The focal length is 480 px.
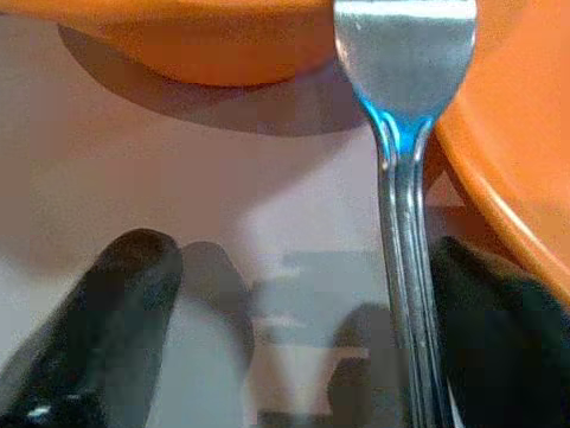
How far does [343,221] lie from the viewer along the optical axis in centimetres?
12.1

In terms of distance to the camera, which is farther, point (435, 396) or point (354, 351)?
point (354, 351)

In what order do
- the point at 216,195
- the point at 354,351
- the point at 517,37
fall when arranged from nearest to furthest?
1. the point at 354,351
2. the point at 216,195
3. the point at 517,37

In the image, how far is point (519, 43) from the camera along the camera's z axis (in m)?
0.15

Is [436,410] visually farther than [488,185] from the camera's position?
No

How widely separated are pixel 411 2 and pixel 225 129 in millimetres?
64

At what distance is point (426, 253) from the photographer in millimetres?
86

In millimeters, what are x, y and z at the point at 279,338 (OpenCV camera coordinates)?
(-1, 27, 105)

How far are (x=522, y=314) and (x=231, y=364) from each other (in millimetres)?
57

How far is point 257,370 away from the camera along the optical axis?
0.10m

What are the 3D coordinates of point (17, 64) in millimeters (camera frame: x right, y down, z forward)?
(-92, -52, 162)

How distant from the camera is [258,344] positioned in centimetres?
10.4

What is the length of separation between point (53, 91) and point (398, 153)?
0.385 ft

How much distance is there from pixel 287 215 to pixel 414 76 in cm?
4.6

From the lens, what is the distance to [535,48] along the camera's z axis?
0.15 metres

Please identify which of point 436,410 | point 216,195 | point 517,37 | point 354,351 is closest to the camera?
point 436,410

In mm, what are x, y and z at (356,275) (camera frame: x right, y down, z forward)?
(16, 14, 113)

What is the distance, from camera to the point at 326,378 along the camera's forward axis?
10.1 cm

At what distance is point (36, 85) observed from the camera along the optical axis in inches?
6.10

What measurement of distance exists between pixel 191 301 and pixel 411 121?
0.198 ft

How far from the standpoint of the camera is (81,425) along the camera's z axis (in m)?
0.06

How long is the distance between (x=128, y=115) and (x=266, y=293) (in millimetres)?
73
